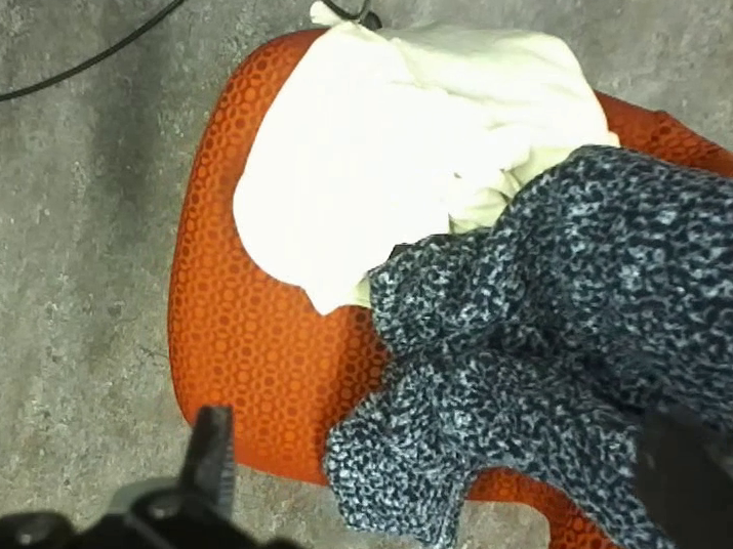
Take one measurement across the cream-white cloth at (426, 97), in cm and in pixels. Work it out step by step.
Physical size: about 34.4 cm
Edge pixels: (234, 222), (531, 31)
Apparent size = sqrt((531 - 234)^2 + (222 - 31)^2) = 353 px
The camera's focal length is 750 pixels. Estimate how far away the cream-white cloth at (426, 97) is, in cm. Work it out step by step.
Depth = focal length * physical size / apparent size = 750 * 34.4 / 353 = 73.1 cm
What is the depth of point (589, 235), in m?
0.575
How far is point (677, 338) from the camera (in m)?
0.522
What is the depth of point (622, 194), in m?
0.558
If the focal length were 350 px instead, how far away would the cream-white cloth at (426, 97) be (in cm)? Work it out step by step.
Depth = focal length * physical size / apparent size = 350 * 34.4 / 353 = 34.1 cm
